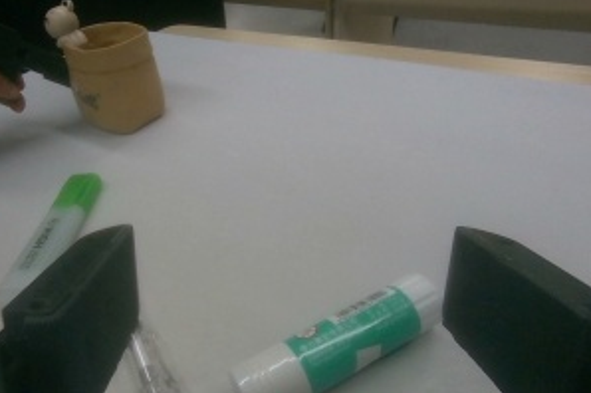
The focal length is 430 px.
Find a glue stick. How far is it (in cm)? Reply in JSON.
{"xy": [312, 362], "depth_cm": 16.9}
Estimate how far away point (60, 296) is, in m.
0.07
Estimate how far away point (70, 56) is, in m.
0.36
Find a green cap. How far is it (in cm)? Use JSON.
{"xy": [80, 189], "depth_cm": 30.2}
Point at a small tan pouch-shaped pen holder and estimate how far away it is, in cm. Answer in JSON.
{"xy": [116, 82], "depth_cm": 36.5}
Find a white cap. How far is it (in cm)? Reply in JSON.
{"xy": [270, 382], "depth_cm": 16.5}
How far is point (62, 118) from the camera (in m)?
0.43
